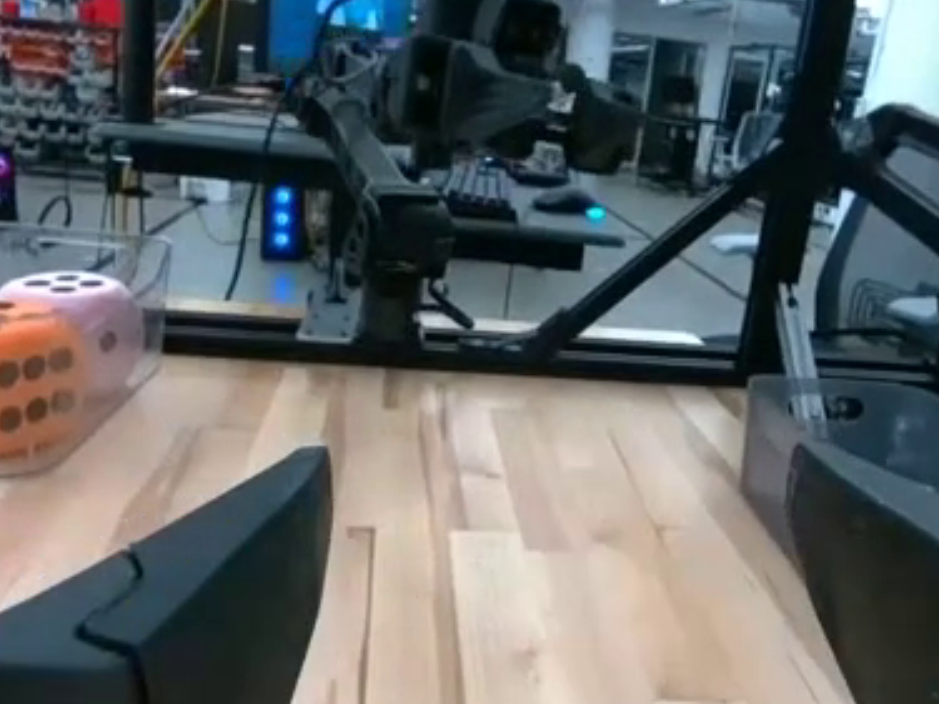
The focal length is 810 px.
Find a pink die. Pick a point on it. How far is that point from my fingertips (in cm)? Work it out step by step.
Where the fingertips would meet: at (568, 477), depth ≈ 11.0 cm
Pink die: at (93, 301), depth ≈ 58.0 cm
Ahead = object depth − fingertip depth = 58.0 − 11.0 = 47.0 cm
Right of the fingertips ≈ -29.6 cm
Down from the fingertips ≈ -4.3 cm
Total distance = √(ahead² + right² + down²) = √(47.0² + (-29.6)² + (-4.3)²) = 55.7 cm
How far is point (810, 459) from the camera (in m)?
0.102
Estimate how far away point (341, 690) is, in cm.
35.2
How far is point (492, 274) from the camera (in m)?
1.178
